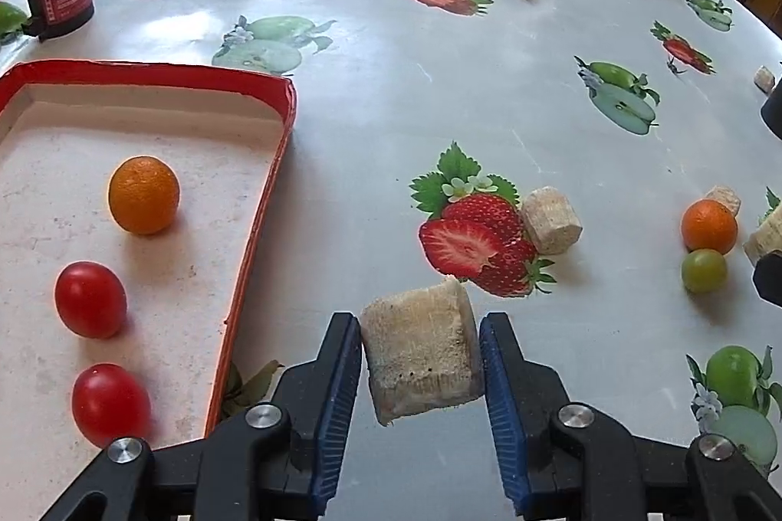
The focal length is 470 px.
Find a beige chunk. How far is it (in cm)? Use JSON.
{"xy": [418, 336], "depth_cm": 10.6}
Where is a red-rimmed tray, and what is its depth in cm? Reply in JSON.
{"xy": [68, 132], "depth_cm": 22.3}
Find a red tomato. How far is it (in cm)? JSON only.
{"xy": [90, 298], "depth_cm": 14.3}
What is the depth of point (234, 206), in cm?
21.4
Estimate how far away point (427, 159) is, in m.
0.257
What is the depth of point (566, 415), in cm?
7.8
